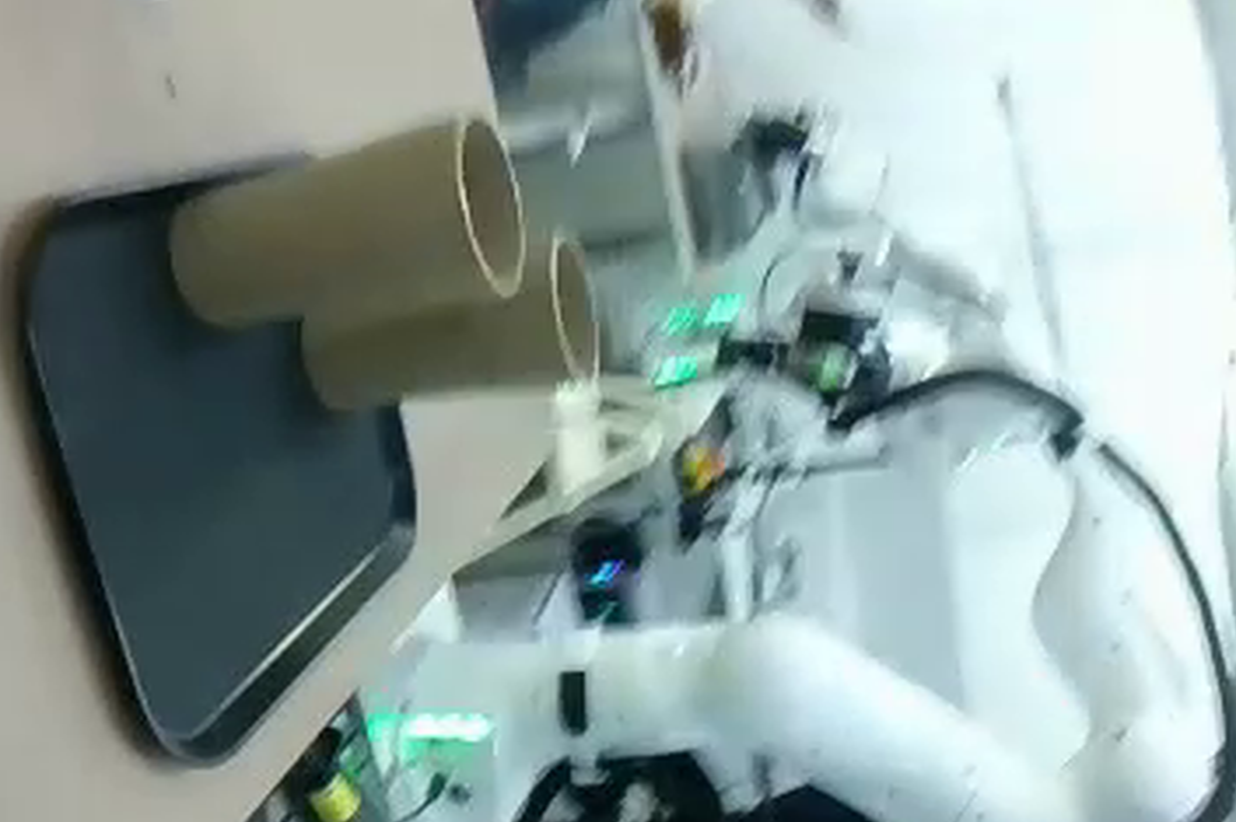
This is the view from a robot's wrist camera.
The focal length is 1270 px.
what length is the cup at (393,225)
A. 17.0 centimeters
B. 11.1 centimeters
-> A
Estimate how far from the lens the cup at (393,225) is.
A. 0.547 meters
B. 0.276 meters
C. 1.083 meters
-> A
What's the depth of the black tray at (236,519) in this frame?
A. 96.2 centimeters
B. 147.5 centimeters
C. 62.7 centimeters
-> C
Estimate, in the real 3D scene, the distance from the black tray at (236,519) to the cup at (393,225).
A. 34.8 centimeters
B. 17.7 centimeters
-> B
